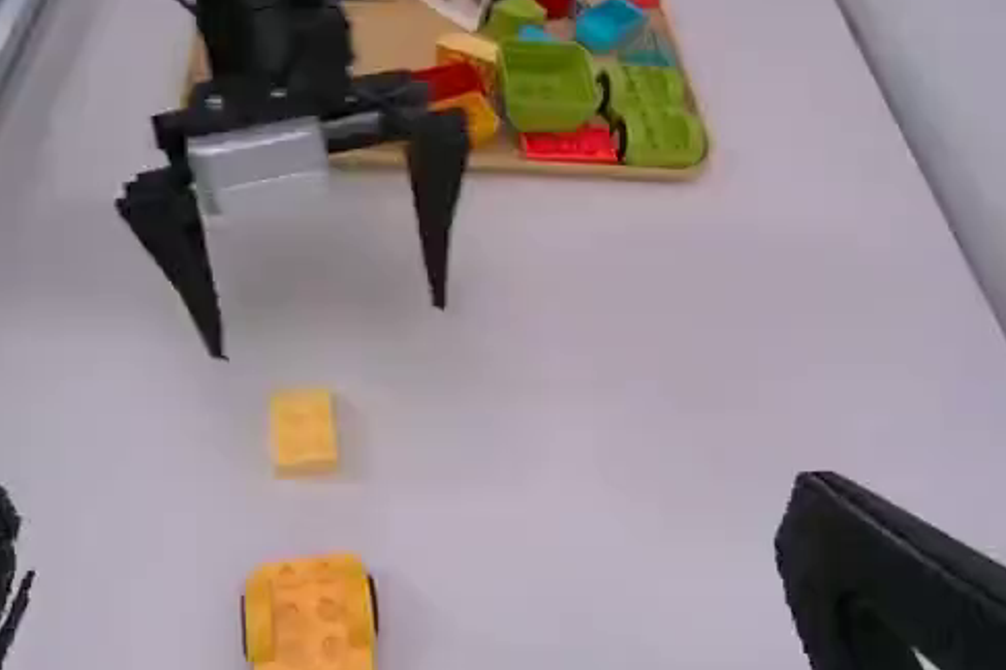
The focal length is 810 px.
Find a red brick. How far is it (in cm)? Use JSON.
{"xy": [571, 147], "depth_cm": 56.4}
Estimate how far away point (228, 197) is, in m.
0.255
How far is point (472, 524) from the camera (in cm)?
41.3
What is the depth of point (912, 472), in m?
0.450
